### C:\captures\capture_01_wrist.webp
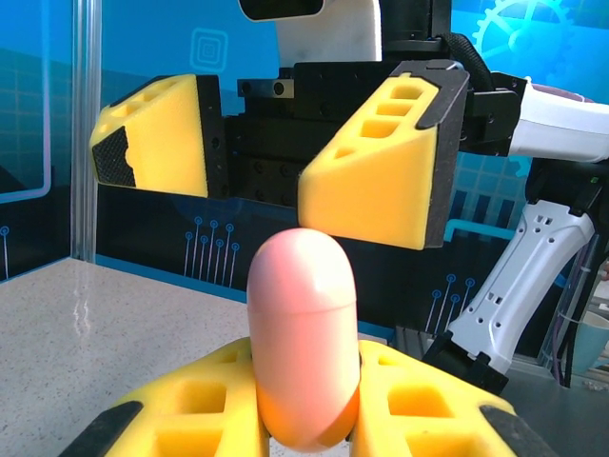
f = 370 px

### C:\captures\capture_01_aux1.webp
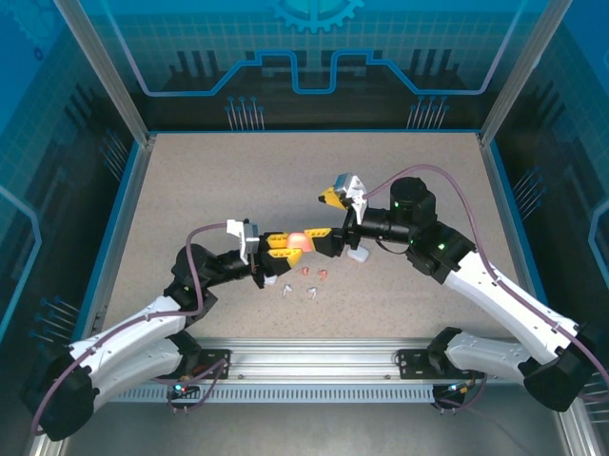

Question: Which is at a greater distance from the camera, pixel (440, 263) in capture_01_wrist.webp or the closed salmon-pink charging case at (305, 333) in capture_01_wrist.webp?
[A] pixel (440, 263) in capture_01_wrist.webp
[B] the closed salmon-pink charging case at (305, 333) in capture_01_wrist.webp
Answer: A

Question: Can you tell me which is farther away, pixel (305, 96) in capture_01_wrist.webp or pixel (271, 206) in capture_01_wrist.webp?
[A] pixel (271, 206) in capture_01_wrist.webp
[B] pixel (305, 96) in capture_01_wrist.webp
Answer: A

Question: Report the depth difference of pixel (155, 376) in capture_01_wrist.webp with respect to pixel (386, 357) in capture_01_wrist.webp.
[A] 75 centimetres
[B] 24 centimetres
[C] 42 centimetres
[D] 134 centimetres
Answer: C

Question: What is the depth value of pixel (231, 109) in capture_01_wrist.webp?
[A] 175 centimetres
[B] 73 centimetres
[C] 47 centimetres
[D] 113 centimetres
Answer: B

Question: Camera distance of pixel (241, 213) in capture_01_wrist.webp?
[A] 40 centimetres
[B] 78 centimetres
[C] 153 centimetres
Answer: B

